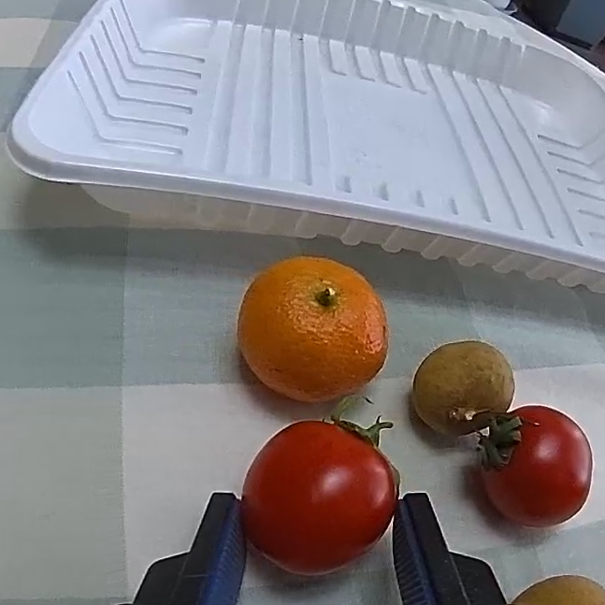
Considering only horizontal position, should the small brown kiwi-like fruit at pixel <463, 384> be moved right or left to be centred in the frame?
Left.
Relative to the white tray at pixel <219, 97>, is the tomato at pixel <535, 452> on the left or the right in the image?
Right.
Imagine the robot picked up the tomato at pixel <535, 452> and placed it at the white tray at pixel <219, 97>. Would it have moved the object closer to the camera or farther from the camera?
Farther.
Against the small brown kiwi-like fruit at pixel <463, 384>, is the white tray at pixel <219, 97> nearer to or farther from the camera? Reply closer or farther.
Farther.
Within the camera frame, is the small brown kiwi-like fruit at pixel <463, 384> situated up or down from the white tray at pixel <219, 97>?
Down.
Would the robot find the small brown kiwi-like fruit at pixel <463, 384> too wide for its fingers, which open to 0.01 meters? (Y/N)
Y.
